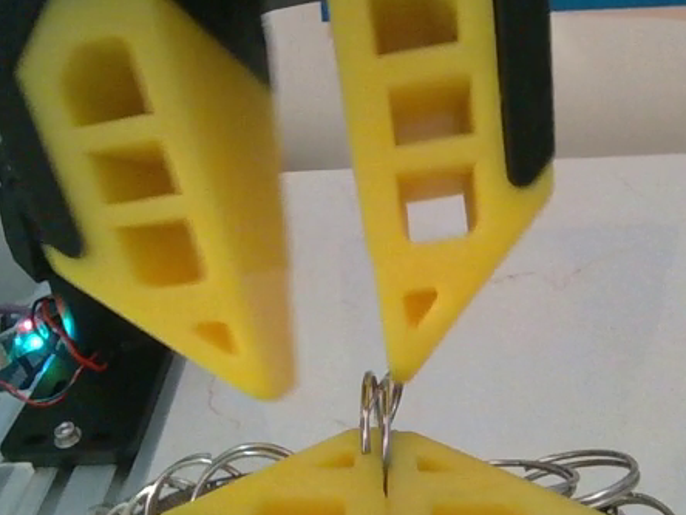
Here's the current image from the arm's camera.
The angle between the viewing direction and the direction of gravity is 57 degrees.
